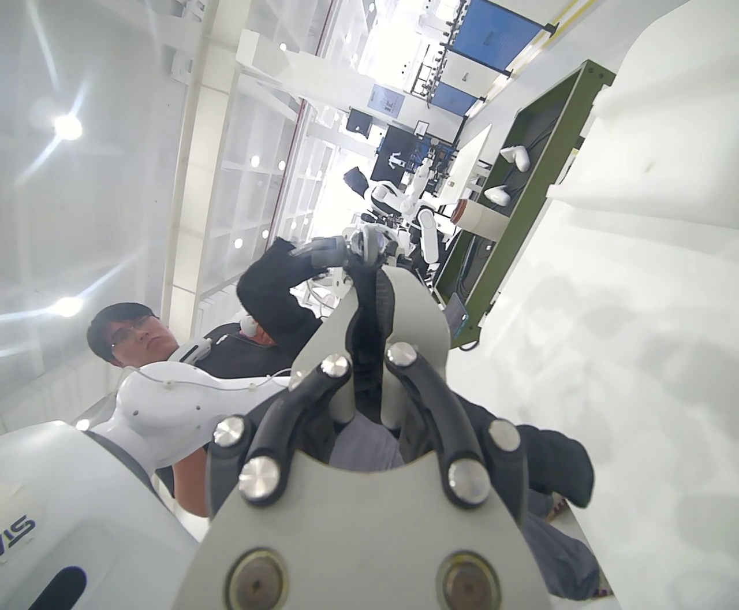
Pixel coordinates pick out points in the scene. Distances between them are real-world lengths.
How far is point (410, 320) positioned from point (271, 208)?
6.914m

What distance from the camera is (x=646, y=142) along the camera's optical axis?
30.4 cm

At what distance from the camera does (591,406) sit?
11.04 inches

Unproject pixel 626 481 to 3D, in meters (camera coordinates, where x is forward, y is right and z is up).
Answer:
(0.219, 0.223, -0.162)

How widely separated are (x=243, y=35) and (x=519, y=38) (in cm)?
346.6

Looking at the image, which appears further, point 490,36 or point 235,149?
point 235,149

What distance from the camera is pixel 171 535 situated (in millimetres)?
226

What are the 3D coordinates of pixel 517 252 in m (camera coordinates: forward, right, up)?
(0.655, 0.357, 0.099)

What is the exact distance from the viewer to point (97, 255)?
11.256 feet

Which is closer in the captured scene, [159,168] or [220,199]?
[159,168]

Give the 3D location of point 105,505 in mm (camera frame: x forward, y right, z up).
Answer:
(204, -216, -174)

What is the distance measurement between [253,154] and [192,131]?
1.414 m

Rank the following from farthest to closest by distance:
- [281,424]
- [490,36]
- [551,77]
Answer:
[490,36]
[551,77]
[281,424]

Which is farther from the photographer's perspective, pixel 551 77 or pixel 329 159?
pixel 329 159

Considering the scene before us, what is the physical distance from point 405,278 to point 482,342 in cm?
49.7

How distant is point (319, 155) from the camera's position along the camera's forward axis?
6.168 meters

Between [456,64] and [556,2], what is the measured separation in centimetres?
165.6

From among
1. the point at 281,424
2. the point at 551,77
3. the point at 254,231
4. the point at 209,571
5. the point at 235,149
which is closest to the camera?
the point at 209,571

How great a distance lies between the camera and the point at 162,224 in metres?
4.215

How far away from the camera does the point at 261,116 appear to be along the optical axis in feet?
16.092

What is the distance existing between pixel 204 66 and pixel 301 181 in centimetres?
292.6

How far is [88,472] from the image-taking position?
0.217m

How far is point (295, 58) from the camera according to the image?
411.0 centimetres
